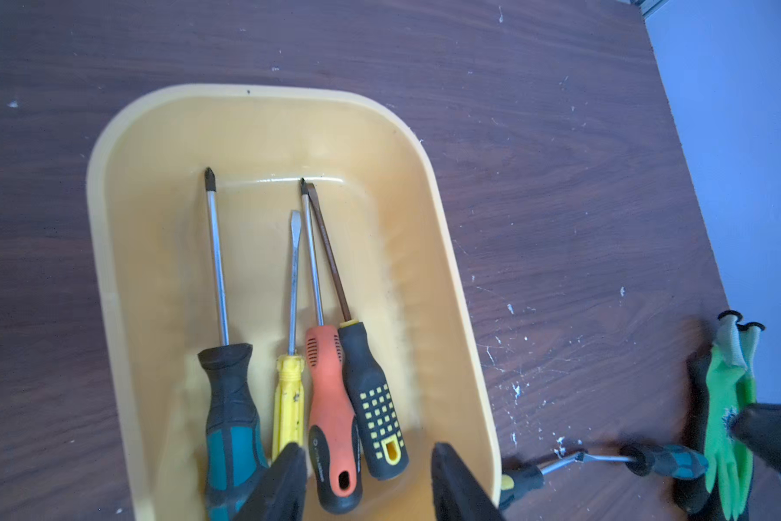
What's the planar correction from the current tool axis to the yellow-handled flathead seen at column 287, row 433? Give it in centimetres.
Left 4.4 cm / down 6.1 cm
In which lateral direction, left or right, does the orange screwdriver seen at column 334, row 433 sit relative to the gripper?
Left
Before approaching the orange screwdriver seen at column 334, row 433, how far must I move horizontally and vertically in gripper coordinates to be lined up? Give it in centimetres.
Left 1.7 cm / down 5.9 cm
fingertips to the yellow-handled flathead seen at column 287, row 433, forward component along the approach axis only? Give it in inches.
About 2.0 in
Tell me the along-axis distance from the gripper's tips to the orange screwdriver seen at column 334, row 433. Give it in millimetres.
About 50 mm
